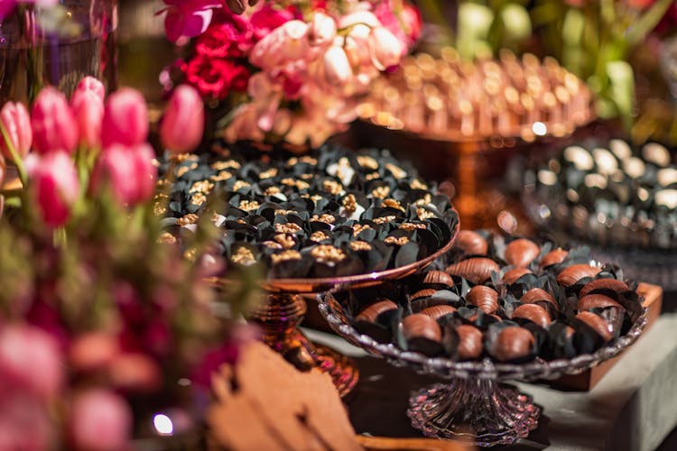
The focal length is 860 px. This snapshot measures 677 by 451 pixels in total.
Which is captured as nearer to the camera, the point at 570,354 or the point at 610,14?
the point at 570,354

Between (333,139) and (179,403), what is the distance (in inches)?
49.2

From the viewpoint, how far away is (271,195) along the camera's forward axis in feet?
2.90

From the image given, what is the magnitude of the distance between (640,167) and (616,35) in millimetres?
361

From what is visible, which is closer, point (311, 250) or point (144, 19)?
point (311, 250)

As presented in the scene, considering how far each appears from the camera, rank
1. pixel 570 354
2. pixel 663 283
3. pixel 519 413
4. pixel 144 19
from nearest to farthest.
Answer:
pixel 570 354 < pixel 519 413 < pixel 663 283 < pixel 144 19

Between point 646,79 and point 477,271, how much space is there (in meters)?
1.03

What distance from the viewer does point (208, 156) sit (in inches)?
39.4

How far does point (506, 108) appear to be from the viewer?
1420mm

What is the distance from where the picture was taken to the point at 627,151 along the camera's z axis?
1381mm

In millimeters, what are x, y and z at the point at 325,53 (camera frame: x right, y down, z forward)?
(-14, -182, 911)

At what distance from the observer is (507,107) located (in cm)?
142

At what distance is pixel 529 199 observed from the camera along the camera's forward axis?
1331mm

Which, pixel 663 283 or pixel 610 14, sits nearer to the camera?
pixel 663 283

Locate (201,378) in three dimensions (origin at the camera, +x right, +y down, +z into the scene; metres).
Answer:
(-0.08, 0.09, 0.48)

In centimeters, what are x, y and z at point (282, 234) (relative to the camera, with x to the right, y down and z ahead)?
(-5, 1, 77)

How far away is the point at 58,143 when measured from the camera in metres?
0.55

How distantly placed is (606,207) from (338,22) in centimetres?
52

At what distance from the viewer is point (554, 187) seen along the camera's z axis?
4.25ft

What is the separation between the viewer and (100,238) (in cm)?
48

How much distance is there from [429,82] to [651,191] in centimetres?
45

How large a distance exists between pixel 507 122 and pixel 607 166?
0.17 meters

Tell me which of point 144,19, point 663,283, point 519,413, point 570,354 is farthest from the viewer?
point 144,19
